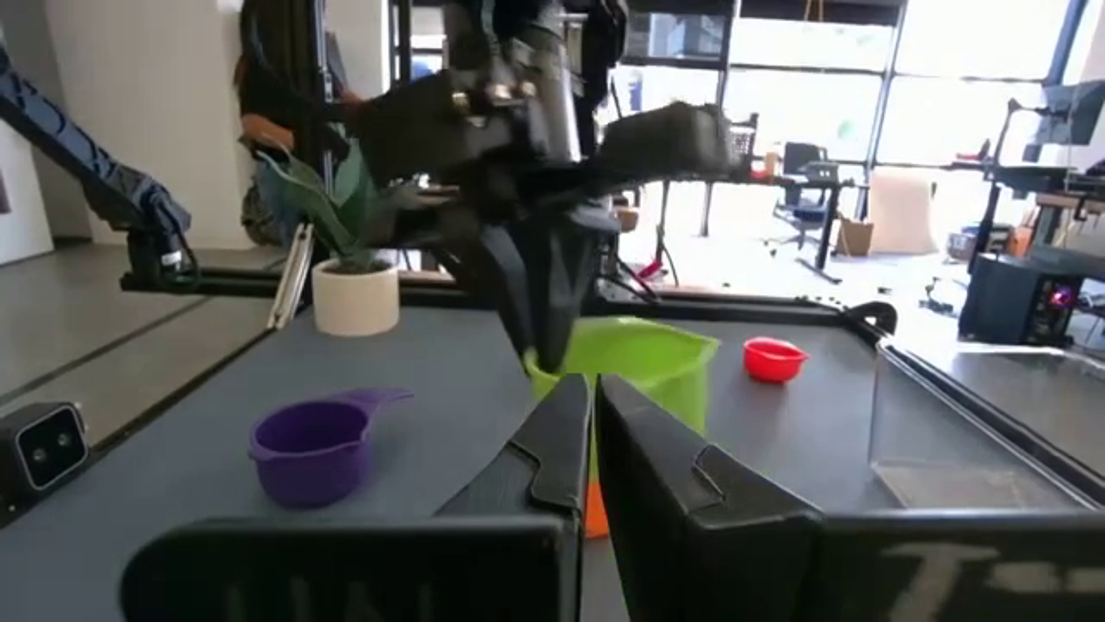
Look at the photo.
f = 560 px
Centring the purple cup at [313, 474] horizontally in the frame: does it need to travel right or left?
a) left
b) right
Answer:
b) right
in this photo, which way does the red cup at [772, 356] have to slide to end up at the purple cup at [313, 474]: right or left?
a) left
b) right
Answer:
a) left
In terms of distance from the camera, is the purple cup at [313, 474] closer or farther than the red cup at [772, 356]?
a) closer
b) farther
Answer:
a) closer
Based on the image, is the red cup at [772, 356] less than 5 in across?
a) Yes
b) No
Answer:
a) Yes
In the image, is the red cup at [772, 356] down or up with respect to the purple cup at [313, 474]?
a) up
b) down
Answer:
a) up
